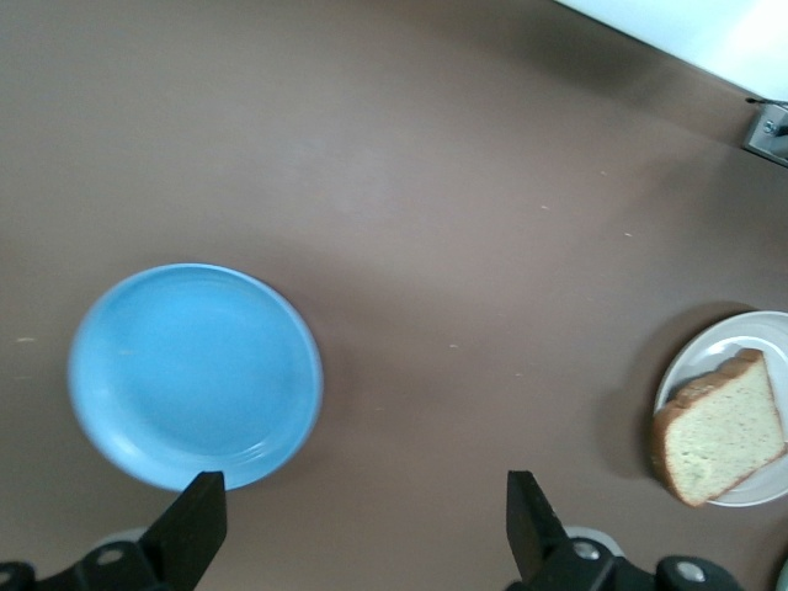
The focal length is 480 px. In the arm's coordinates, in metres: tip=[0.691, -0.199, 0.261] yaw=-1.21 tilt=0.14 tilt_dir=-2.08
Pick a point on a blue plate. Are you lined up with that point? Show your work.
Blue plate: pixel (195, 376)
Going straight down, the gripper lands at: (360, 314)
Gap right in the picture ~ -0.145 m
Gap up in the picture ~ -0.048 m
Picture right, in the arm's axes = (cos(yaw), sin(yaw)) = (cos(-1.21), sin(-1.21)) = (0.353, -0.936)
Picture up, in the arm's axes = (-sin(yaw), cos(yaw)) = (0.936, 0.353)
Move = gap right * picture right + gap up * picture up = -0.145 * (0.353, -0.936) + (-0.048) * (0.936, 0.353) = (-0.096, 0.119) m
Goal = tip + move = (0.691, -0.199) + (-0.096, 0.119) = (0.595, -0.080) m
Distance to move = sqrt((-0.096)**2 + 0.119**2) = 0.153 m
Lined up (within 0.02 m)? 0.153 >= 0.02, so no
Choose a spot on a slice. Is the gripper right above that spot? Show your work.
Slice: pixel (718, 431)
Going straight down, the gripper lands at: (360, 314)
Gap right in the picture ~ 0.334 m
Gap up in the picture ~ -0.122 m
Picture right, in the arm's axes = (cos(yaw), sin(yaw)) = (cos(-1.21), sin(-1.21)) = (0.353, -0.936)
Picture up, in the arm's axes = (-sin(yaw), cos(yaw)) = (0.936, 0.353)
Move = gap right * picture right + gap up * picture up = 0.334 * (0.353, -0.936) + (-0.122) * (0.936, 0.353) = (0.004, -0.356) m
Goal = tip + move = (0.691, -0.199) + (0.004, -0.356) = (0.695, -0.555) m
Distance to move = sqrt(0.004**2 + (-0.356)**2) = 0.356 m
Lined up (within 0.02 m)? 0.356 >= 0.02, so no
